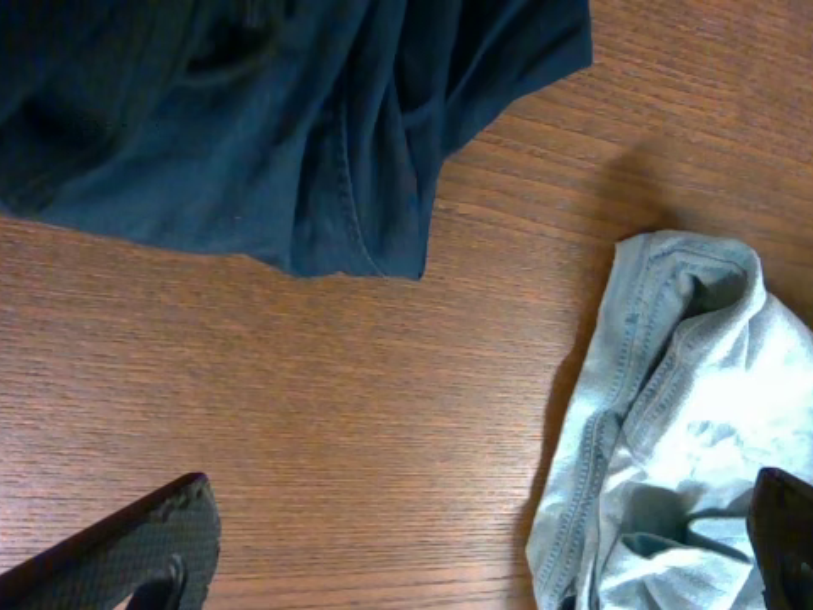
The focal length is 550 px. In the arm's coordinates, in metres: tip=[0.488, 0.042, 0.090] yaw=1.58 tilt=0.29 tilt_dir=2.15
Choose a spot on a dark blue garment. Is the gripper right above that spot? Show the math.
Dark blue garment: pixel (276, 163)
Where the gripper would land: (414, 321)
Offset right in the picture ≈ -0.036 m
Offset up in the picture ≈ 0.053 m
Picture right, in the arm's axes = (cos(yaw), sin(yaw)) = (cos(1.58), sin(1.58)) = (-0.009, 1.000)
Picture up, in the arm's axes = (-sin(yaw), cos(yaw)) = (-1.000, -0.009)
Move = offset right × picture right + offset up × picture up = -0.036 × (-0.009, 1.000) + 0.053 × (-1.000, -0.009) = (-0.053, -0.036) m
Target = tip + move = (0.488, 0.042) + (-0.053, -0.036) = (0.435, 0.006) m
Distance to move = √((-0.053)² + (-0.036)²) = 0.064 m
Lined up (within 0.02 m)? 0.064 ≥ 0.02, so no
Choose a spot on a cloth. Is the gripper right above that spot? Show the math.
Cloth: pixel (717, 395)
Where the gripper would land: (414, 321)
Offset right in the picture ≈ 0.099 m
Offset up in the picture ≈ -0.024 m
Picture right, in the arm's axes = (cos(yaw), sin(yaw)) = (cos(1.58), sin(1.58)) = (-0.009, 1.000)
Picture up, in the arm's axes = (-sin(yaw), cos(yaw)) = (-1.000, -0.009)
Move = offset right × picture right + offset up × picture up = 0.099 × (-0.009, 1.000) + (-0.024) × (-1.000, -0.009) = (0.023, 0.099) m
Target = tip + move = (0.488, 0.042) + (0.023, 0.099) = (0.511, 0.141) m
Distance to move = √(0.023² + 0.099²) = 0.102 m
Lined up (within 0.02 m)? 0.102 ≥ 0.02, so no
